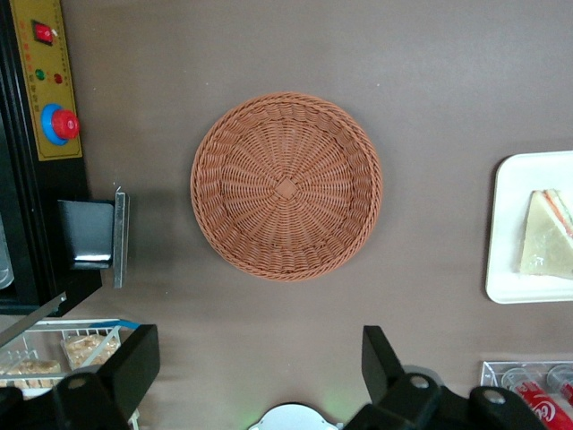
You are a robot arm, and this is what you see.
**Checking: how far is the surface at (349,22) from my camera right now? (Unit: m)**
0.513

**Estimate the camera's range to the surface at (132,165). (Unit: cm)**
58.4

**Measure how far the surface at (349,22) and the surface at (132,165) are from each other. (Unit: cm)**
41.2

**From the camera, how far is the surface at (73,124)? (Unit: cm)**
51.1

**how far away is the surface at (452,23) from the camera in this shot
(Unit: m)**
0.509

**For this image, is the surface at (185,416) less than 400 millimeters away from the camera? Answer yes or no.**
No.

